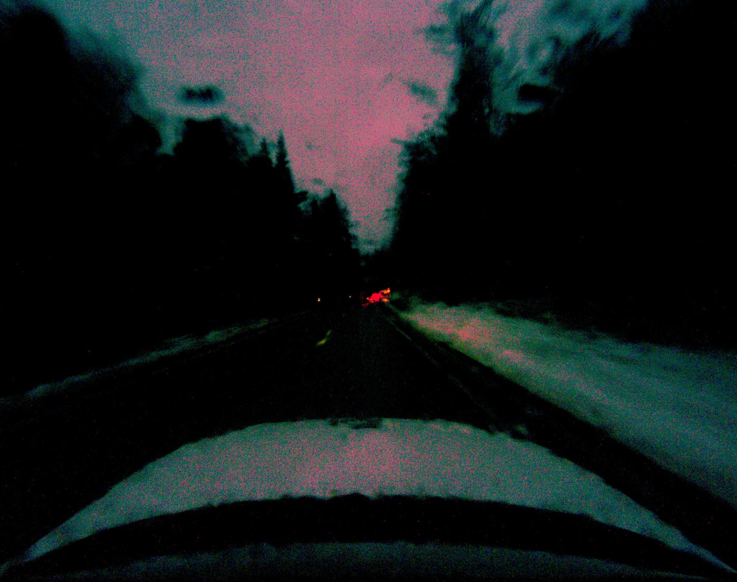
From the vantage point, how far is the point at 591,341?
720 centimetres

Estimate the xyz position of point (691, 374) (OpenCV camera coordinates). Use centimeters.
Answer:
(446, 115, 490)

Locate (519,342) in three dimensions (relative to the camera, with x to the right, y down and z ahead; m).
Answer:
(3.93, 1.34, 9.04)

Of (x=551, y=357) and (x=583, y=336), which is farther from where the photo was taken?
(x=583, y=336)

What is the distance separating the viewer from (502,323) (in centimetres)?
1145

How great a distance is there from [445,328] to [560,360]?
6.22 meters

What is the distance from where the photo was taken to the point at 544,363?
6546 millimetres

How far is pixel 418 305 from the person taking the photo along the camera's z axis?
26945 mm

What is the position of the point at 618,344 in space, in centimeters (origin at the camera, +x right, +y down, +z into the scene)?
(488, 104, 684)

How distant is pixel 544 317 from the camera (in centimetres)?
1119

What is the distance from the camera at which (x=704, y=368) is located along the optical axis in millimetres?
5071

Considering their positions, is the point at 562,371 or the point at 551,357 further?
the point at 551,357

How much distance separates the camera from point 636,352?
6245mm

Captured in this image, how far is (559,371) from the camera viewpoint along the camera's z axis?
19.8ft

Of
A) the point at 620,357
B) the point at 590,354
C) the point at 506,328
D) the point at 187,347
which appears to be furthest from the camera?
the point at 506,328

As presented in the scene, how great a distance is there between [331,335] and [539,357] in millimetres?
7346

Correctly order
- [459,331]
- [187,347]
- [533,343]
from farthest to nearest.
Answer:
[459,331]
[187,347]
[533,343]

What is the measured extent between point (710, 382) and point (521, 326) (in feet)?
19.4

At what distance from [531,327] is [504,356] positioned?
10.1ft

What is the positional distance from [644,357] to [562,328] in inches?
122

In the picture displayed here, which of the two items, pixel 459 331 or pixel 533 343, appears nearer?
pixel 533 343

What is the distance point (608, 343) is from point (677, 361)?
4.43 ft

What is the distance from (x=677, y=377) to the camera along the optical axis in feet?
16.4
